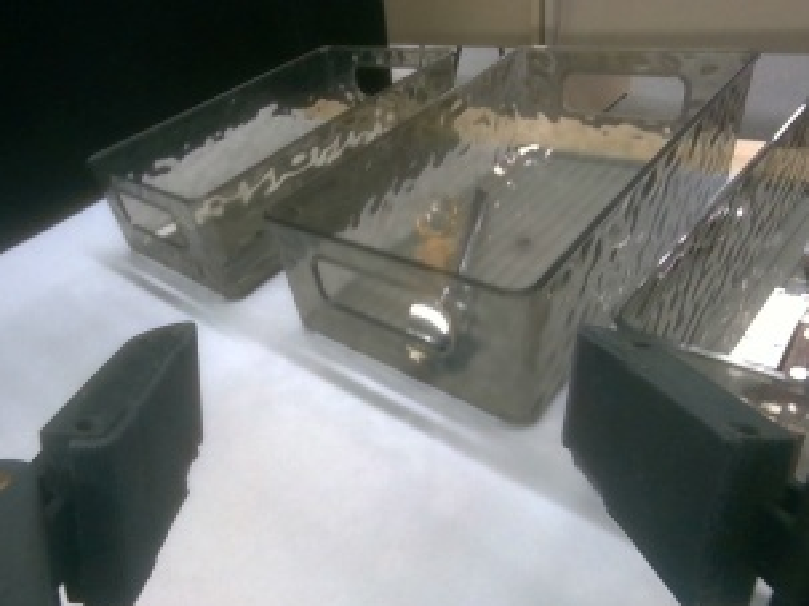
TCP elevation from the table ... 0.135 metres
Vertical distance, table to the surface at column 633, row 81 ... 0.054 metres
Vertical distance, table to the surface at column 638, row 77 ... 0.057 metres
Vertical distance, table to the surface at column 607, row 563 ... 0.000 metres
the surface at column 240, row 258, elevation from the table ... 0.026 metres
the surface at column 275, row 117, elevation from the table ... 0.036 metres
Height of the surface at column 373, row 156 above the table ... 0.066 metres
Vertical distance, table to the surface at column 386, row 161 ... 0.059 metres
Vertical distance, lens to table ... 0.211 metres
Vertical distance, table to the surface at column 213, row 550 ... 0.000 metres
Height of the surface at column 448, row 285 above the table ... 0.072 metres
